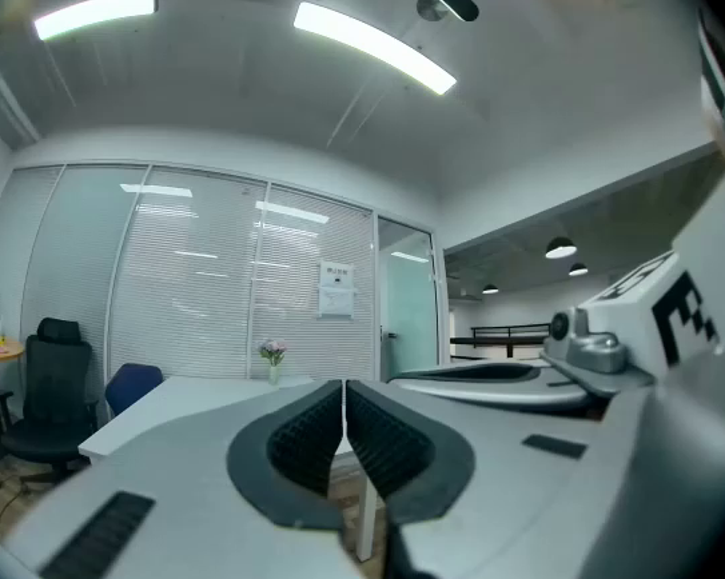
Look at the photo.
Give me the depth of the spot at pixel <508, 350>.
The estimated depth of the spot at pixel <508, 350> from the camera is 5.7 ft.
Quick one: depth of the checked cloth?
There isn't a checked cloth in this view.
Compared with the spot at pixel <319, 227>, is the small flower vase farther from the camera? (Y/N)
N
